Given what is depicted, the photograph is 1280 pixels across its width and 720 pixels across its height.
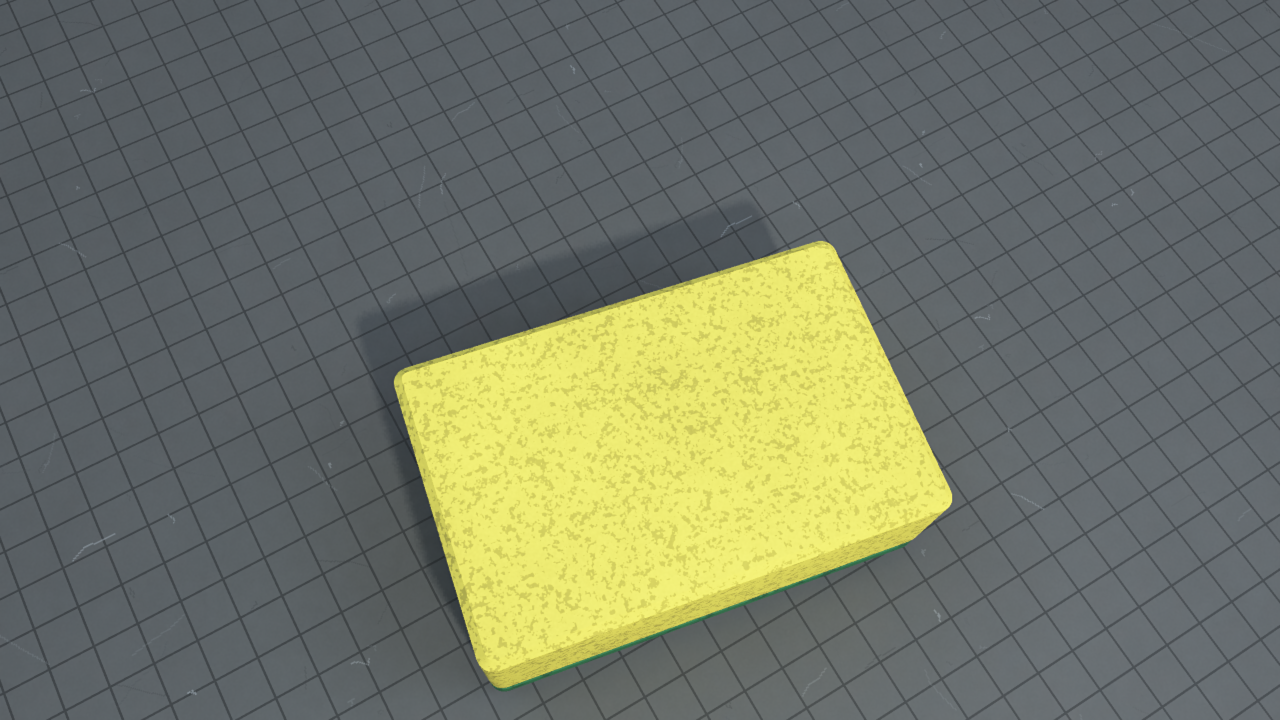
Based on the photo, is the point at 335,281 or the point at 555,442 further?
the point at 335,281

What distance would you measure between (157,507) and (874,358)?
174 mm

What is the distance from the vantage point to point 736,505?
0.787 feet

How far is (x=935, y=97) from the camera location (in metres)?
0.329

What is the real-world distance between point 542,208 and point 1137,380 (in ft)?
0.542

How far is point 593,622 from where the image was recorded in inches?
9.01

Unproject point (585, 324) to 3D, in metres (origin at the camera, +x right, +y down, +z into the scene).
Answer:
(-0.012, -0.008, 0.255)

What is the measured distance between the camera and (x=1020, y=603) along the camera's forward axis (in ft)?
0.893

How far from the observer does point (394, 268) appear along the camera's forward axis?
300 millimetres

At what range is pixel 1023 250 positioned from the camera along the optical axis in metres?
0.310

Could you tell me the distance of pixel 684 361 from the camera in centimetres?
25.2

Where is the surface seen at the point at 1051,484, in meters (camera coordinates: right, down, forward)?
(0.104, 0.031, 0.284)

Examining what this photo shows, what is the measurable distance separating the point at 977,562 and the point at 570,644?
0.108 m

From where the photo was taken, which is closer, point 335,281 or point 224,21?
point 335,281

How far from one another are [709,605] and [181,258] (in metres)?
0.167

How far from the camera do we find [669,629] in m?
0.261

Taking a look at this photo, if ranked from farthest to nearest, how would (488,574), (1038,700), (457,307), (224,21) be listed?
1. (224,21)
2. (457,307)
3. (1038,700)
4. (488,574)
